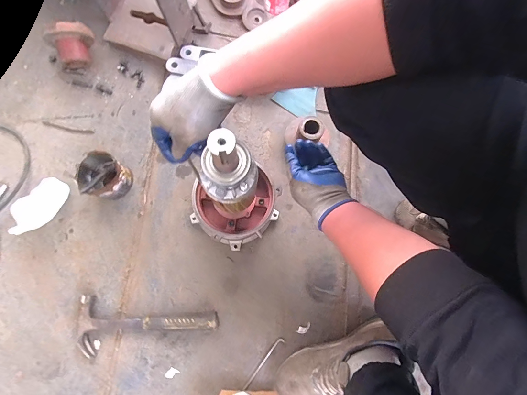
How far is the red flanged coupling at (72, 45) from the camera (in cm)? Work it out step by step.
Opposite edges: (43, 38), (94, 38)
Real size across the view ~ 13.6 cm
Size in pixels = 94 - 43 = 51 px
Focal length ~ 270 px
Depth = focal length * real size / size in pixels = 270 * 13.6 / 51 = 72.0 cm
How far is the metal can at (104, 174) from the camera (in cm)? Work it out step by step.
Opposite edges: (74, 177), (133, 177)
Real size across the view ~ 14.3 cm
Size in pixels = 133 - 74 = 59 px
Depth = focal length * real size / size in pixels = 270 * 14.3 / 59 = 65.4 cm
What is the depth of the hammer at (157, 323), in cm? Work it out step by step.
Opposite edges: (79, 311), (217, 327)
Real size across the view ~ 31.8 cm
Size in pixels = sqrt((217 - 79)**2 + (327 - 311)**2) = 139 px
Depth = focal length * real size / size in pixels = 270 * 31.8 / 139 = 61.8 cm
